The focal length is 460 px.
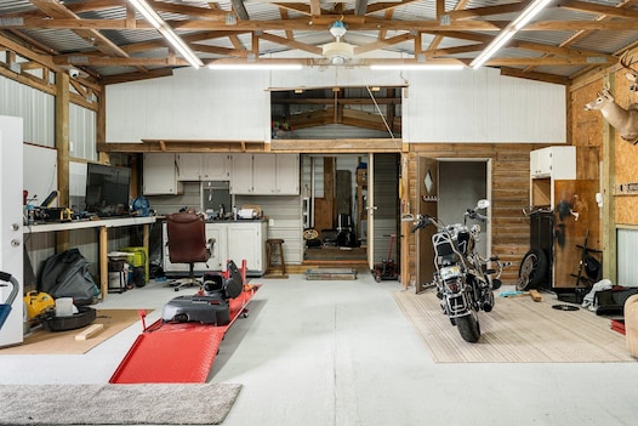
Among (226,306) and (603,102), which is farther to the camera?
(603,102)

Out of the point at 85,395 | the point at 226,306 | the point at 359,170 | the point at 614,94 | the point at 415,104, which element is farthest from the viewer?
the point at 359,170

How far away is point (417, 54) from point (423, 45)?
147 centimetres

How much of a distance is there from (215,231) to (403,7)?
479cm

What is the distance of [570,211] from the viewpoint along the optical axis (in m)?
6.37

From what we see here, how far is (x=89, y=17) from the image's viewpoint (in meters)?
5.58

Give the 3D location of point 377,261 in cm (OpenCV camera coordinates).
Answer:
(119, 97, 916)

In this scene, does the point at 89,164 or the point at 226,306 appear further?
the point at 89,164

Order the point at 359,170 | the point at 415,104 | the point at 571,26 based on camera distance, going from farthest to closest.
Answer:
the point at 359,170 → the point at 415,104 → the point at 571,26

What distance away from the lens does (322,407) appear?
291cm

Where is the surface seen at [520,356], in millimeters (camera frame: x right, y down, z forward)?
(1701, 1203, 3804)

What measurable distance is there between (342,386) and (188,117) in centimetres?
590

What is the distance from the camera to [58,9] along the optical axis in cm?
478

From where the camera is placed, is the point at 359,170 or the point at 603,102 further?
the point at 359,170

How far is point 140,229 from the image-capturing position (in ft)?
28.3

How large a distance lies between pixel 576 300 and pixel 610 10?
3.51 m

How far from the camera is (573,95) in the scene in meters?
7.27

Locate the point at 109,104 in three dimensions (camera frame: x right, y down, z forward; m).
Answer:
(-3.55, -1.84, 7.83)

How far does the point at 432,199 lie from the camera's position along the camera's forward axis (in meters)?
7.15

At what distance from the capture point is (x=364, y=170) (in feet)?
38.8

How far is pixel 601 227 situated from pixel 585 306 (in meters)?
1.47

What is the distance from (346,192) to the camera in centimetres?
1227

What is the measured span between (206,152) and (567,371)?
657cm
